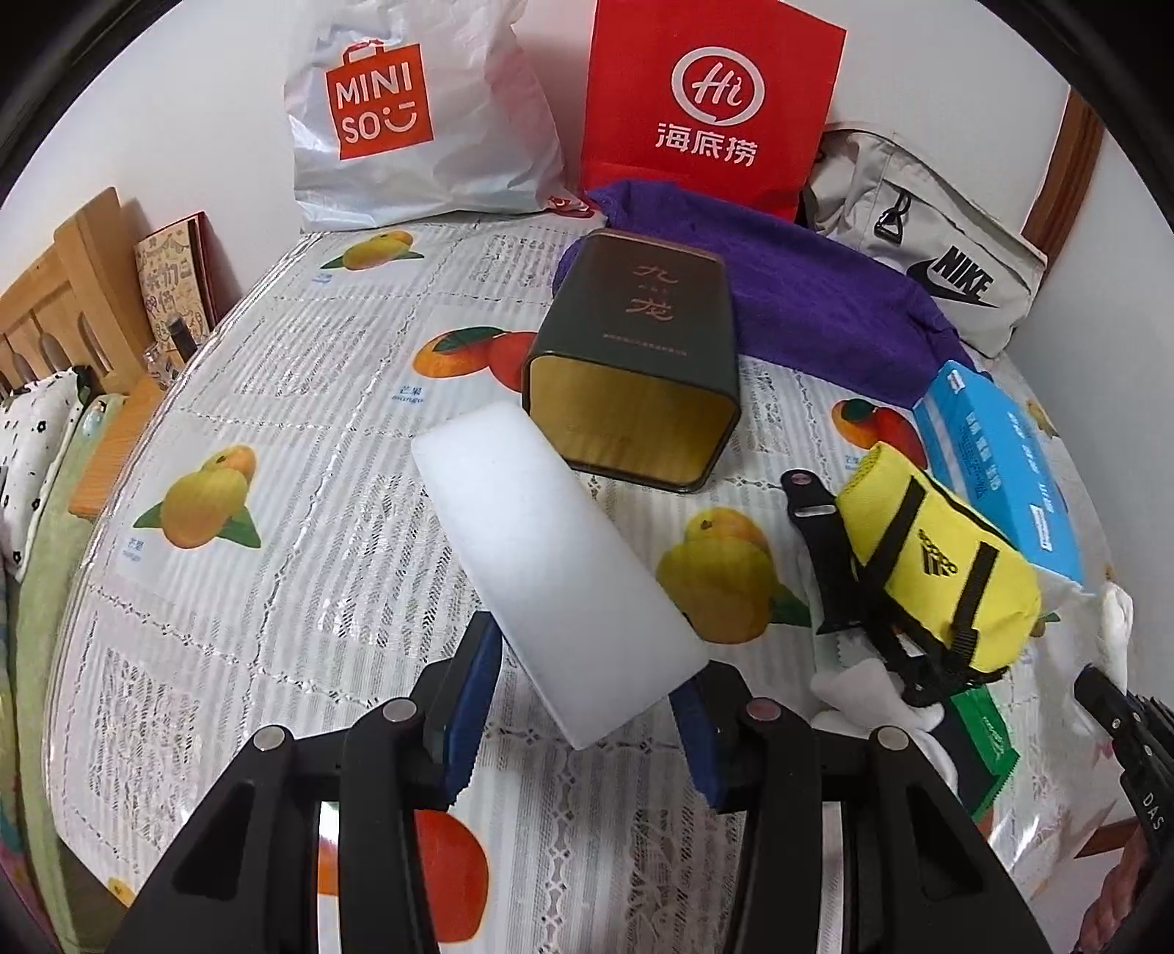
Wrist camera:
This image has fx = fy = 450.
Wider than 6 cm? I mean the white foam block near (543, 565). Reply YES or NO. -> NO.
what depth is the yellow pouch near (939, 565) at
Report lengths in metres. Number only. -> 0.136
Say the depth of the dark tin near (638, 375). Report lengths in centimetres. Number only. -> 14.9
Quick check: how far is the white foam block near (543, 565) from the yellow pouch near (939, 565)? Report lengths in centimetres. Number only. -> 15.9
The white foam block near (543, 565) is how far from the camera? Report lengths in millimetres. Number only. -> 86
